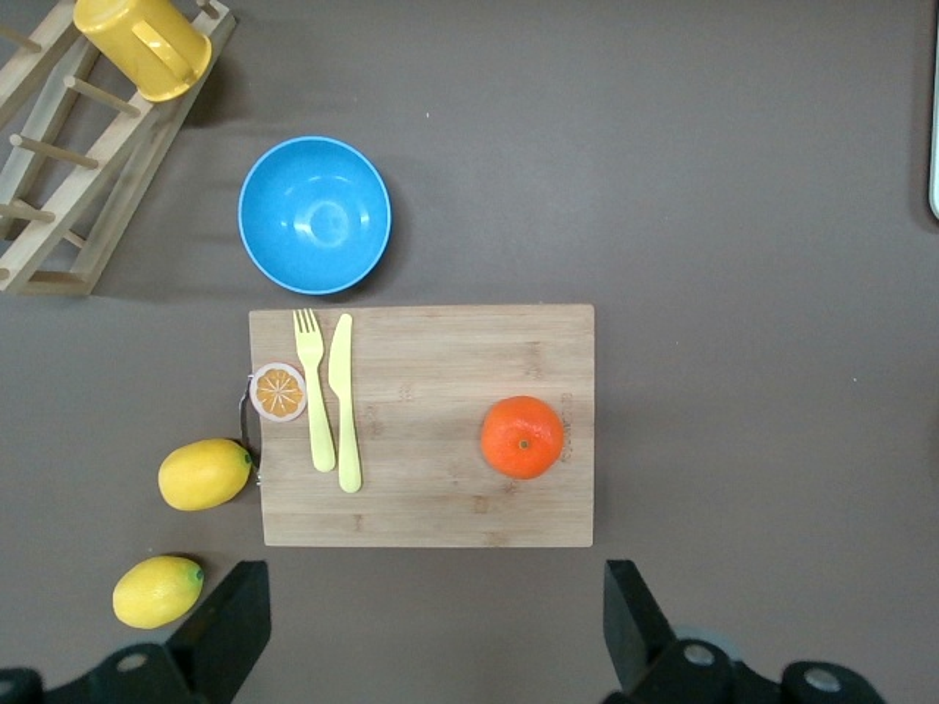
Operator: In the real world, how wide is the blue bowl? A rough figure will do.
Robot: 13 centimetres
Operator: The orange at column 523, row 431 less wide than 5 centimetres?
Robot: no
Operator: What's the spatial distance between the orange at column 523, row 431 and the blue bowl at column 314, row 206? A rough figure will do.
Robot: 28 centimetres
